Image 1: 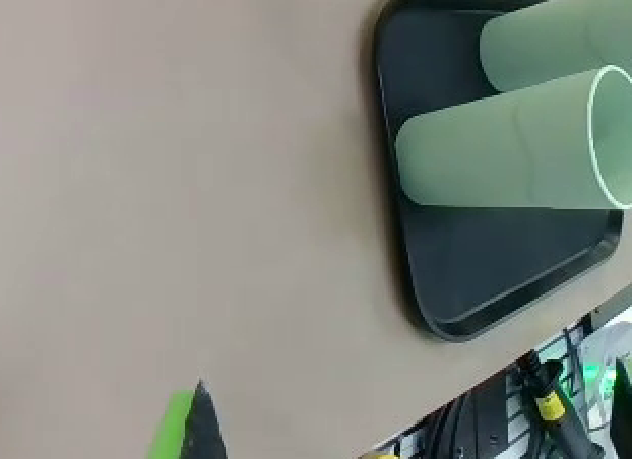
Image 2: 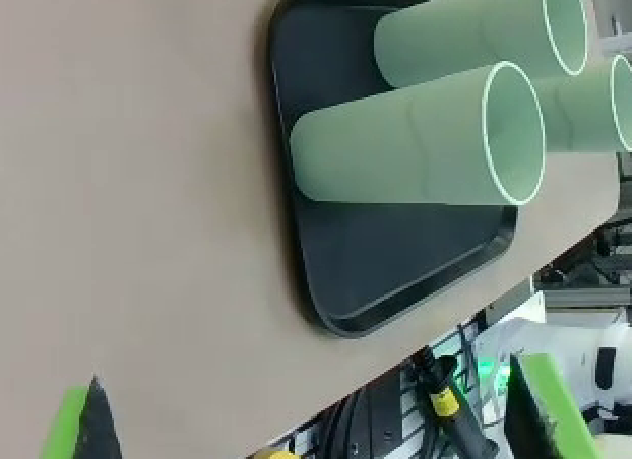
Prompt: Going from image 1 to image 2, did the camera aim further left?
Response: no

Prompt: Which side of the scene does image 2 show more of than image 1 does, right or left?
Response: right

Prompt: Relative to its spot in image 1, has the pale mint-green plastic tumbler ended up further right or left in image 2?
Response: left

